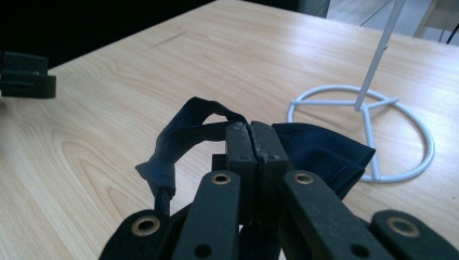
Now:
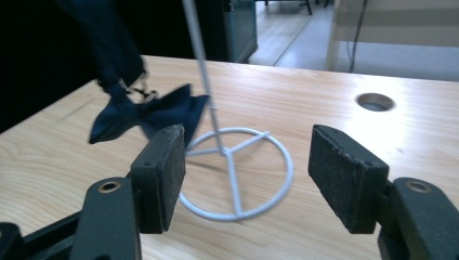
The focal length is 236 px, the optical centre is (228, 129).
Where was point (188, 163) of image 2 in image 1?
[303, 113]
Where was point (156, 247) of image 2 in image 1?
hidden
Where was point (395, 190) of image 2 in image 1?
on the gripper
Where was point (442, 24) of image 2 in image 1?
out of view
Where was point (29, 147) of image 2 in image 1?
[127, 66]
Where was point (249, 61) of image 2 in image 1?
hidden
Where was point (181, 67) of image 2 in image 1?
[276, 16]
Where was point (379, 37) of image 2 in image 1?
out of view
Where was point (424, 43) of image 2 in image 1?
out of view
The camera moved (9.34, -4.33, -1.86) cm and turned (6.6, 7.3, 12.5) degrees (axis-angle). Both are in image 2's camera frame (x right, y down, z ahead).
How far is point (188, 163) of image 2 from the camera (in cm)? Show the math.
Same point in image 1: (303, 113)
Lens distortion: small
Corrected for the turn = (303, 113) rotated by (-6.6, -7.3, -12.5) degrees = (269, 128)
Shift in x = 269 - 188 = 81 px
Pixels from centre = 269 - 228 = 41 px
Depth = (focal length * move right - pixels from centre * move ahead) / shift = (236 * 9.34 - 41 * (-1.86)) / 81 = (2204.24 - (-76.26)) / 81 = 2280.5 / 81 = 28.2 cm
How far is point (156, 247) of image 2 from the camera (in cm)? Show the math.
Same point in image 1: hidden, so can't triangulate
Depth ~ 21.4 cm
